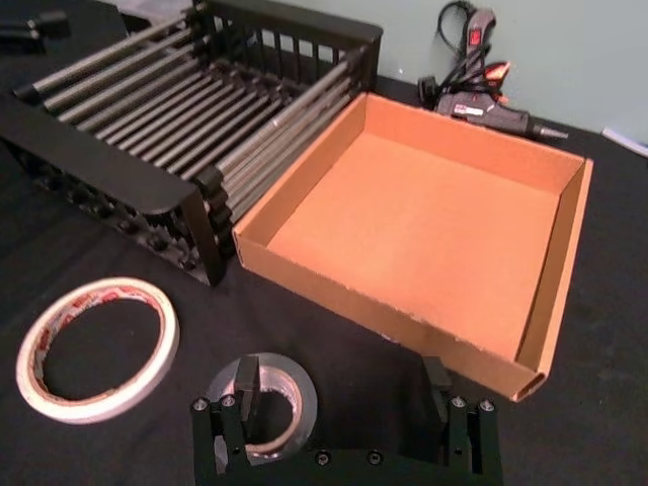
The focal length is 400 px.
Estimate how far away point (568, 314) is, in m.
0.266
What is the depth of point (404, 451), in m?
0.211
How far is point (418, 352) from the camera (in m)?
0.247
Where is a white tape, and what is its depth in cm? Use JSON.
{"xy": [108, 404], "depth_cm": 21.5}
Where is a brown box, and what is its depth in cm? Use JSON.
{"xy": [426, 225], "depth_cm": 31.5}
